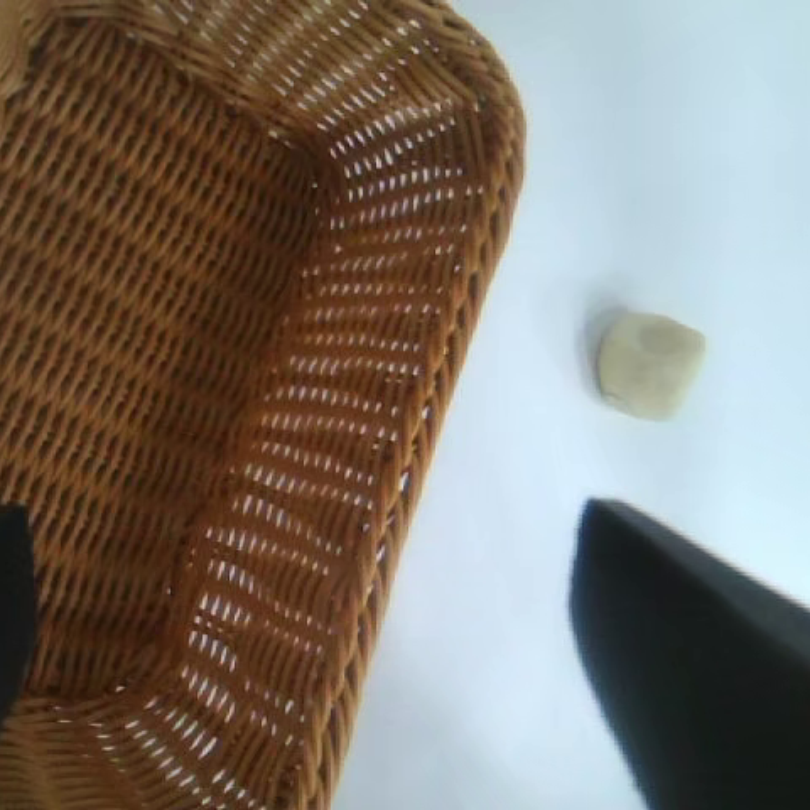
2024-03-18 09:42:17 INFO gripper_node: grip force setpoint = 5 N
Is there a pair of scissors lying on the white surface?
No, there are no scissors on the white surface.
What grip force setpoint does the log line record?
The log line records a grip force setpoint of 5 N.
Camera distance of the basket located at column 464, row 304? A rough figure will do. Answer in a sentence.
By my estimate, the basket located at column 464, row 304 is 29cm from the camera.
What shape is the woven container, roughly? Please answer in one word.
Rectangular
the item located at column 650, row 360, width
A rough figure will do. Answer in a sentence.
To fit around the item located at column 650, row 360, the fingers should spread 5cm.
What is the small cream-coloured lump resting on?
The small cream-coloured lump is resting on a white surface.
